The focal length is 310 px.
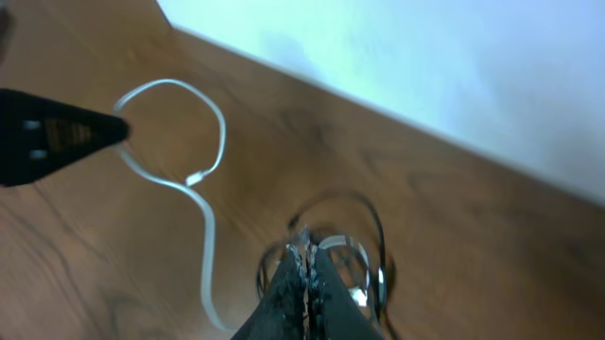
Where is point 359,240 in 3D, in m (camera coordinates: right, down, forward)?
(0.097, 0.117, 0.497)

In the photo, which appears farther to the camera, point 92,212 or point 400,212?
point 92,212

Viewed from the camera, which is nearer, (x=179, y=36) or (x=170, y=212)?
(x=170, y=212)

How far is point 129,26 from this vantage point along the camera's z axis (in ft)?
2.71

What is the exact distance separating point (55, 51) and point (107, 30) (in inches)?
5.19

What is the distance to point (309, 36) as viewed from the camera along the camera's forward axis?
1.878 feet

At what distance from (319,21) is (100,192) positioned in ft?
1.84

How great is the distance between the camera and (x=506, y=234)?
0.46m

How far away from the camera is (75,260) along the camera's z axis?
0.58 m

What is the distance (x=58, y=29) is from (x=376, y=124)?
2.487 feet

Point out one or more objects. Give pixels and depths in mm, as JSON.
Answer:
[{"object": "white wall", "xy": [425, 57], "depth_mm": 454}]

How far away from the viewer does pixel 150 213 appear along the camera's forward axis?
1.952 ft

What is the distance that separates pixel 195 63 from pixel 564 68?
740 mm

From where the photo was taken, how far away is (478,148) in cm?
53.3

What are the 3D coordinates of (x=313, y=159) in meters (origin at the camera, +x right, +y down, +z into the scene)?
(0.026, -0.018, 0.586)

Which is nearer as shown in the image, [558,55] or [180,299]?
[558,55]

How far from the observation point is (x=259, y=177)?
58.9 centimetres

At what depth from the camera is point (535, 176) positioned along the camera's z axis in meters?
0.49
